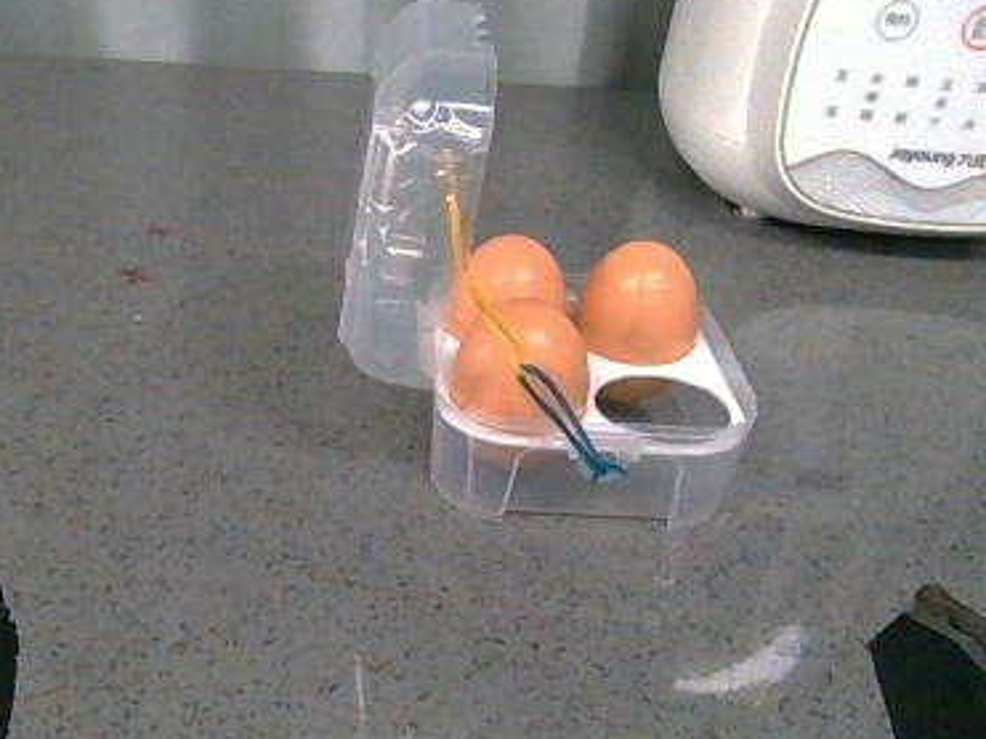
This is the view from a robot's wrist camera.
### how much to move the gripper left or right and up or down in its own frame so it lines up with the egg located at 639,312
The gripper should go 0.086 m to the right and 0.079 m down.

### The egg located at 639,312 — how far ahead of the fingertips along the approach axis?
0.239 m ahead.

